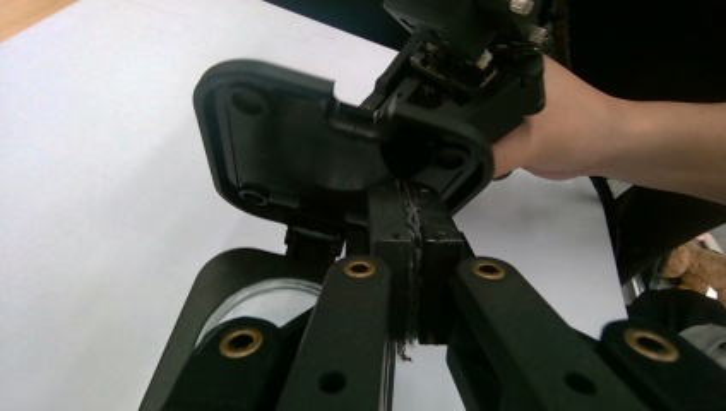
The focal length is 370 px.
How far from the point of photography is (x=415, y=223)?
3.58 inches

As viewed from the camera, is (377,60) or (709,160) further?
(377,60)

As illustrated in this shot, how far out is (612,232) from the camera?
0.336 meters

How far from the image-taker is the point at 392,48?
1.411 feet

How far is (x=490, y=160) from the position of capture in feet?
0.344

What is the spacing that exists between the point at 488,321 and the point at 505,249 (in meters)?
0.237

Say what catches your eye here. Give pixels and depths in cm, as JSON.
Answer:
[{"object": "lid", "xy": [283, 146], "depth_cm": 9.6}]

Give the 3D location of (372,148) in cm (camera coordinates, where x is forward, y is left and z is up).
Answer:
(9.5, -0.2, 1.5)

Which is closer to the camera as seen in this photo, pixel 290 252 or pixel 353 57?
pixel 290 252

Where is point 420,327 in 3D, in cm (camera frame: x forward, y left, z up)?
(8.7, -1.3, -2.8)

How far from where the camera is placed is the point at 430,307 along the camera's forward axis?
0.085m

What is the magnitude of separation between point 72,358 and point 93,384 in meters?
0.017

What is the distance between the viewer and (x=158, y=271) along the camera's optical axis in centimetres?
20.7

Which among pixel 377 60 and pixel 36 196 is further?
pixel 377 60

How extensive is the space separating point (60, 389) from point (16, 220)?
0.101m

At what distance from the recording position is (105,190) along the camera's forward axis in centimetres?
22.7

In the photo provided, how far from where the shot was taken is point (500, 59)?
15.3 centimetres

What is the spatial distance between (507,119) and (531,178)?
202mm
